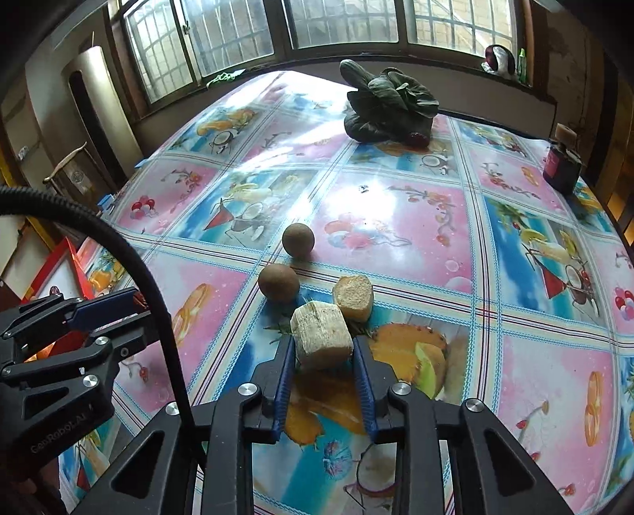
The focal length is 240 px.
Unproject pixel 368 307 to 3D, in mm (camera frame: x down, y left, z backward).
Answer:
(14, -26, -129)

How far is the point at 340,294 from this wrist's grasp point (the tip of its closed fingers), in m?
0.031

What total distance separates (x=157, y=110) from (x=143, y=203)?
1686 mm

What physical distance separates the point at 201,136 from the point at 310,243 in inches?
12.20

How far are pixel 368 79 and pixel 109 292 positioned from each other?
44.4cm

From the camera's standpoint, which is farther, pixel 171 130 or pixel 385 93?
pixel 171 130

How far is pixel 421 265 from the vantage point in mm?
154

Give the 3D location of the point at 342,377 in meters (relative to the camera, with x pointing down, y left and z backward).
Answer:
(0.050, -0.012, -0.121)

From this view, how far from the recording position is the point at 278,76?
364 millimetres

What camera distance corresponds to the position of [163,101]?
1.192 metres

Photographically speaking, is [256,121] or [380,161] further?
[256,121]

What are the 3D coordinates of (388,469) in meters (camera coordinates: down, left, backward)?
(0.090, -0.033, -0.088)

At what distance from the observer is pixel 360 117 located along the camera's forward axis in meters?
0.279

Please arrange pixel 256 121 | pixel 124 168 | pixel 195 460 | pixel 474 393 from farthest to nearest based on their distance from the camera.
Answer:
pixel 124 168, pixel 256 121, pixel 474 393, pixel 195 460

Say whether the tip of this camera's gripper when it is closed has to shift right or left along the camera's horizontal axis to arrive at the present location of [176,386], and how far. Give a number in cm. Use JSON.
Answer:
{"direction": "left", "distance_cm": 4.0}

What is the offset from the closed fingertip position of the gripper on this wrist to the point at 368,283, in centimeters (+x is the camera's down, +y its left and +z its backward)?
(-3.5, -2.7, -0.7)

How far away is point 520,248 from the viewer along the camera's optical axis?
0.149 metres

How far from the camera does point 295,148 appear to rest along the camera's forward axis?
0.969 ft

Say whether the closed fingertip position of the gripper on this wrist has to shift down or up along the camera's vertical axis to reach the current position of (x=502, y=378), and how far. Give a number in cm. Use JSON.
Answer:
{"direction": "down", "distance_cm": 1.8}

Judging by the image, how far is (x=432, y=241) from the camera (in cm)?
16.5

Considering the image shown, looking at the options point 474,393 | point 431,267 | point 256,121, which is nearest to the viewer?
point 474,393

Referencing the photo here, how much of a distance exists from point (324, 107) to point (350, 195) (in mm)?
262

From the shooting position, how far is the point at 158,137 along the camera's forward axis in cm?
131.3

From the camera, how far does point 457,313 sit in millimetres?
130

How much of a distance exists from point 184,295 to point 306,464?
14.6 cm

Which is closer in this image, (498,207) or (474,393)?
(474,393)

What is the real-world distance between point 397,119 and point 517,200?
18.2 cm
